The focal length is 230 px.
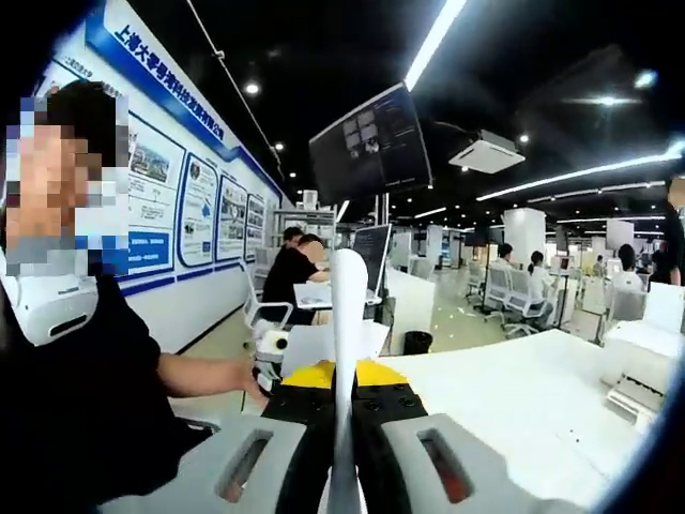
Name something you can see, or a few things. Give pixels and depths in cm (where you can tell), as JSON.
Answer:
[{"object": "white box", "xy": [642, 369]}, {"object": "hanging monitor", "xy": [369, 145], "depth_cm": 71.7}, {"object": "paper", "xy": [309, 345], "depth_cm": 34.4}, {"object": "white table", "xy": [514, 396], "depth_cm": 32.8}, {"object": "person", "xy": [75, 354]}]

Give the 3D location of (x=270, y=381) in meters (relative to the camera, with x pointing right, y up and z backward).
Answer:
(-0.120, -0.199, -0.316)

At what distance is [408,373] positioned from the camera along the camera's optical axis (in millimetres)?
506

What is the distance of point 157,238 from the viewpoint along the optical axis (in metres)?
1.301

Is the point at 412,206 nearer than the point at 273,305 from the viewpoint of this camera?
No

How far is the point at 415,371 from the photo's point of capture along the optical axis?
0.514 meters

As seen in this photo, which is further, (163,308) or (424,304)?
(424,304)

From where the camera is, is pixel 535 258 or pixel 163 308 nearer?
pixel 163 308

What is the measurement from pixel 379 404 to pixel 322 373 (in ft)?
0.102

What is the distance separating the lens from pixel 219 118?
1.967m

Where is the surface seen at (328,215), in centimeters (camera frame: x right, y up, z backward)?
(-34.5, 98.8, -496.2)

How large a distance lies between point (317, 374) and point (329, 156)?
965 mm

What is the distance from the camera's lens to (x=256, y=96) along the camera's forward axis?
2144mm

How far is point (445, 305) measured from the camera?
13.153 ft

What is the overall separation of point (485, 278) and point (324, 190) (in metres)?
3.794

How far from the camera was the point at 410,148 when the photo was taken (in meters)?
0.597

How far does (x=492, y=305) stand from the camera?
3177mm

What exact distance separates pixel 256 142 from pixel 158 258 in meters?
2.673
